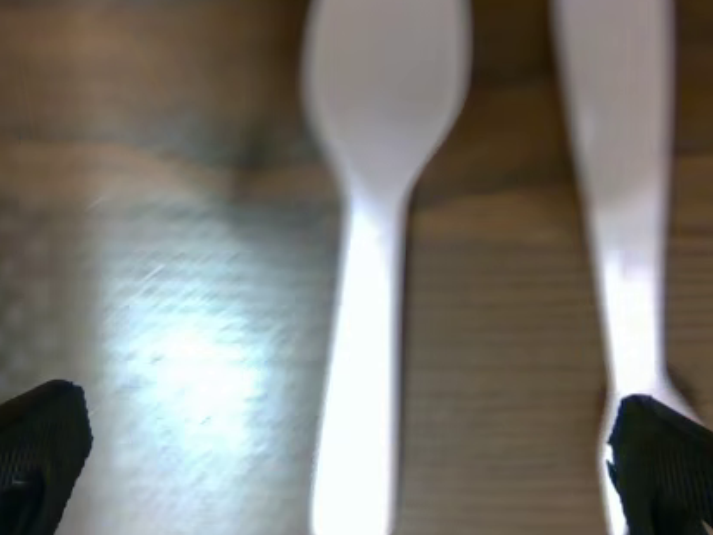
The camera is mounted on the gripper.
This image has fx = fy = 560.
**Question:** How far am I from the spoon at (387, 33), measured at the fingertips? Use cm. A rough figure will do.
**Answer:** 8

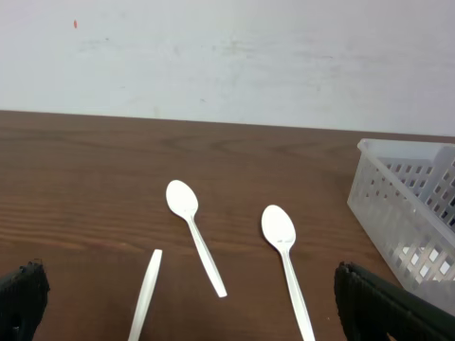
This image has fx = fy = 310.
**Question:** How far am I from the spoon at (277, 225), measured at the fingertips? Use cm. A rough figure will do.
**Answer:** 28

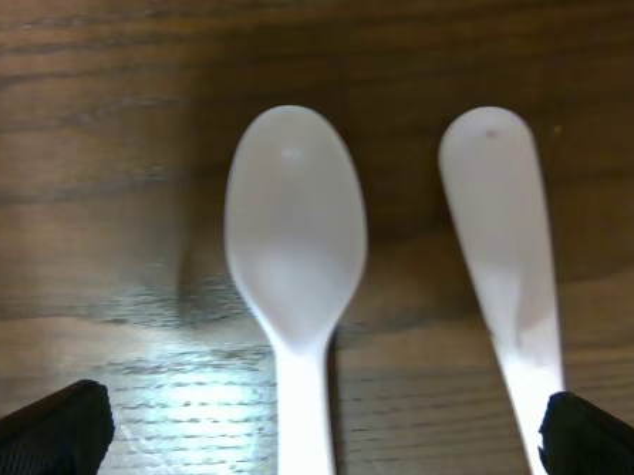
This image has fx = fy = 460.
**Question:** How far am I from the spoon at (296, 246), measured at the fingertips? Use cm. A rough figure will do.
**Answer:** 4

